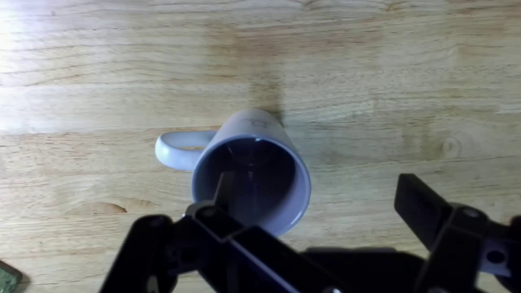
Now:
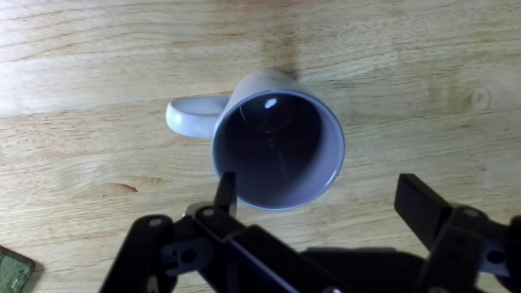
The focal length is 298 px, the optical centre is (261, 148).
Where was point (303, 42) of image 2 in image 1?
[287, 87]
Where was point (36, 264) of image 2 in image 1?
[23, 276]
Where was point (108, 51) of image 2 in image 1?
[111, 83]
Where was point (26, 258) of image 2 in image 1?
[14, 269]
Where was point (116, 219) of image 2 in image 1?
[104, 238]
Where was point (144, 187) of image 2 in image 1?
[134, 209]
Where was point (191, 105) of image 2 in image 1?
[179, 139]
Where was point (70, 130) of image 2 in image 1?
[69, 150]
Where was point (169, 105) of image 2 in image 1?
[159, 138]
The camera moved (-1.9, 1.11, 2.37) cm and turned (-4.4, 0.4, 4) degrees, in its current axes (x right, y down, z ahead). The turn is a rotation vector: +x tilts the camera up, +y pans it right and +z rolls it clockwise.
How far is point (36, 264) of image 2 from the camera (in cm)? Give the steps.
Match in image 1: (23, 276)
Lens distortion: small
Without the rotation = (23, 276) rotated by (4.4, -0.4, -4) degrees = (36, 266)
Parallax in y = 266 − 264 = 2 px, too small to triangulate
Depth ≈ 37.6 cm
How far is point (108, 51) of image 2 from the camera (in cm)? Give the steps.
Match in image 1: (111, 83)
Lens distortion: small
Without the rotation = (111, 83) rotated by (4.4, -0.4, -4) degrees = (100, 69)
Parallax in y = 69 − 51 = 18 px
Pixels from centre = 69 − 148 = -79 px
Depth = (focal length × move down − pixels from centre × move ahead) ÷ parallax = (298 × 1.11 − (-79) × 2.37) ÷ 18 = (330.78 − (-187.23)) ÷ 18 = 518.01 ÷ 18 = 28.8 cm
